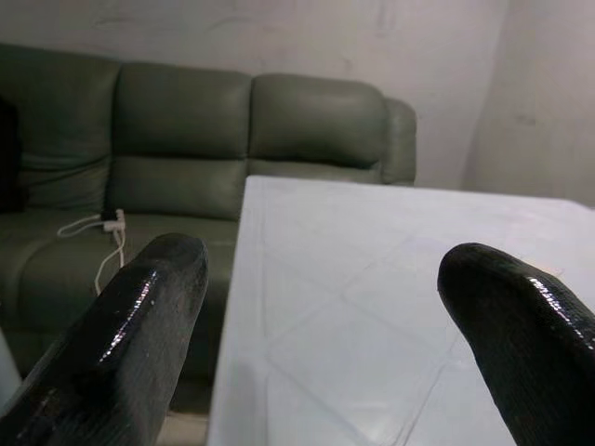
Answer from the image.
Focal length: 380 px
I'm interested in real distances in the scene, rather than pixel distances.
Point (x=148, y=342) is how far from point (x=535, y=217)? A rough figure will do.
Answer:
Roughly 858mm in a straight line.
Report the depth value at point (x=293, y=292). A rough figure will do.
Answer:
It's 364mm away.
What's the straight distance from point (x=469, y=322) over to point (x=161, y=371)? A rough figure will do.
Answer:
~69mm
